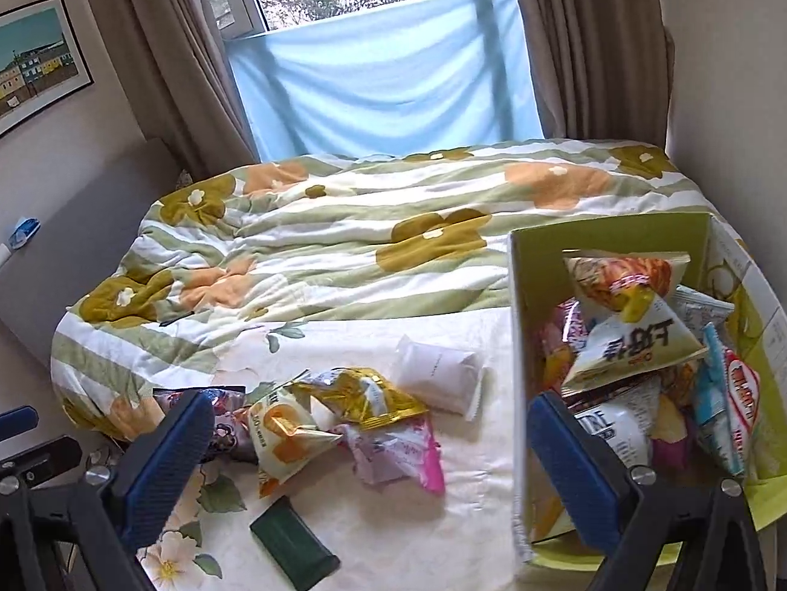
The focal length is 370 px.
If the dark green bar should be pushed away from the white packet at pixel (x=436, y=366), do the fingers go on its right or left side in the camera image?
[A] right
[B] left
[A] right
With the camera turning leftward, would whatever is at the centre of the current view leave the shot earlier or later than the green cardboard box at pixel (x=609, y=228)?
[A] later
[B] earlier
[A] later
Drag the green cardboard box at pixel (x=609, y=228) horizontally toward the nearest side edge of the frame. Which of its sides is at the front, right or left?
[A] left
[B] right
[B] right
